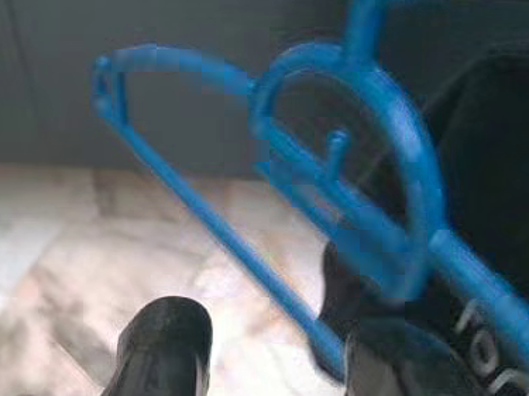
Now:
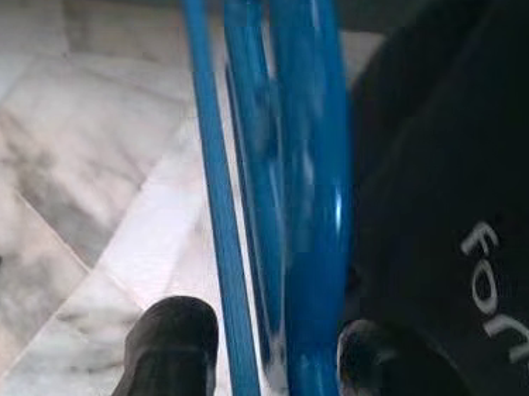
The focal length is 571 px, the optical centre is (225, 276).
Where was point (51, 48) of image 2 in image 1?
[83, 214]
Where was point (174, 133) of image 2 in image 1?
[193, 281]
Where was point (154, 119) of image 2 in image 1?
[175, 269]
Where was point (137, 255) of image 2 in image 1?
hidden
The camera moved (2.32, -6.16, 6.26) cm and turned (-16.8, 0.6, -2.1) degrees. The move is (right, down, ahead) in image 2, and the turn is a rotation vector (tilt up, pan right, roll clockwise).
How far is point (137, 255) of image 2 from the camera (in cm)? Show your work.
In image 1: hidden, so can't triangulate
Estimated depth ~ 90.5 cm
